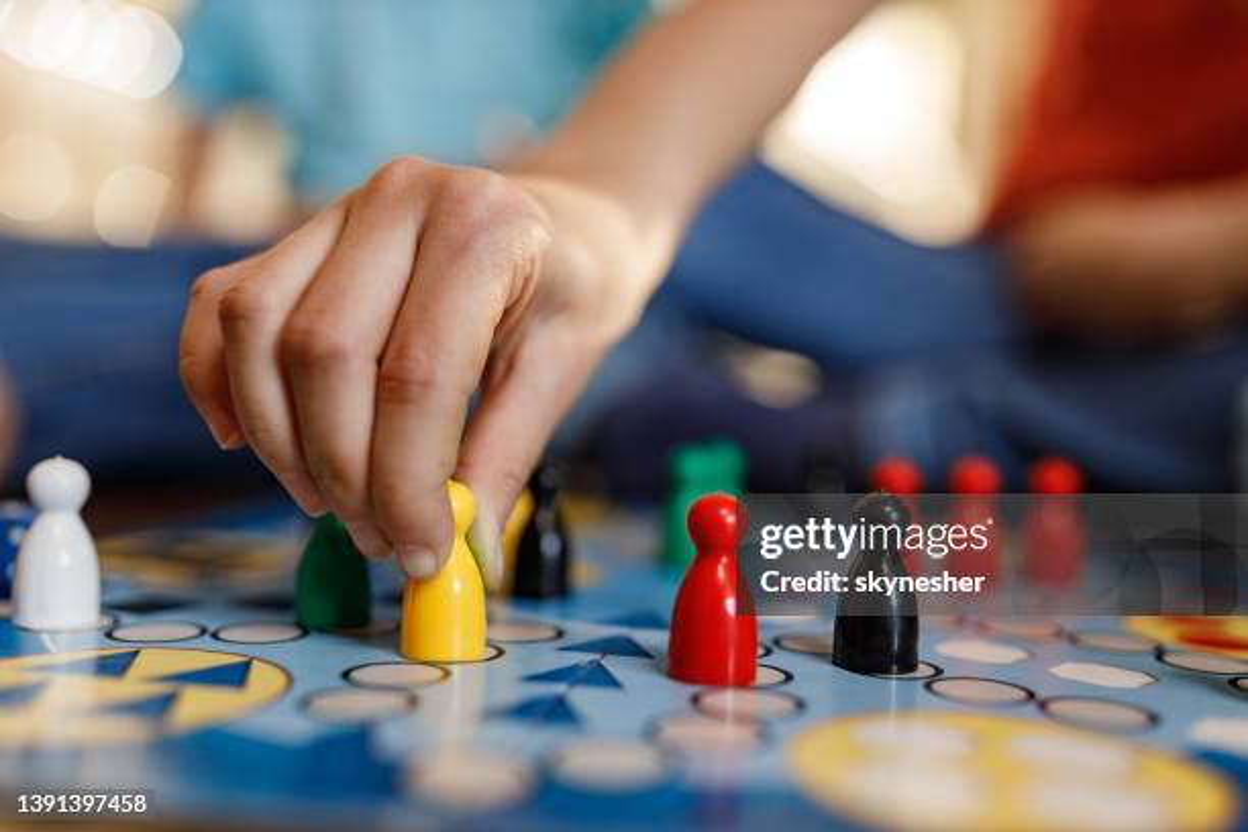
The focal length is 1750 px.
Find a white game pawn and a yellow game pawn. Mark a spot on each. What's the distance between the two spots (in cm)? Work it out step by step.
White game pawn: at (58, 553), depth ≈ 25.9 cm
Yellow game pawn: at (447, 598), depth ≈ 24.4 cm
Gap in the image plane ≈ 5.9 cm
Depth gap = 25.9 - 24.4 = 1.5 cm
Total distance = sqrt(gap in the image plane^2 + depth gap^2) = sqrt(5.9^2 + 1.5^2) = 6.1 cm
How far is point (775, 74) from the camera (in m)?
0.341
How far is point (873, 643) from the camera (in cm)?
24.2
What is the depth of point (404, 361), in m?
0.229
